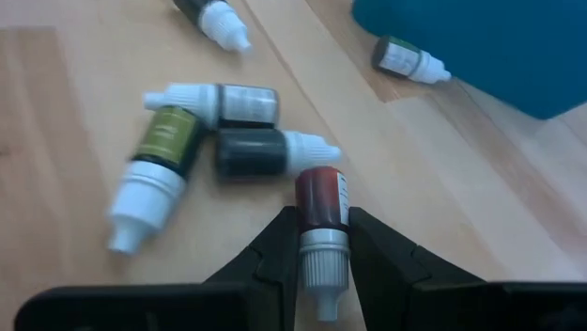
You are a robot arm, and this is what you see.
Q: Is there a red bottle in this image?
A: Yep
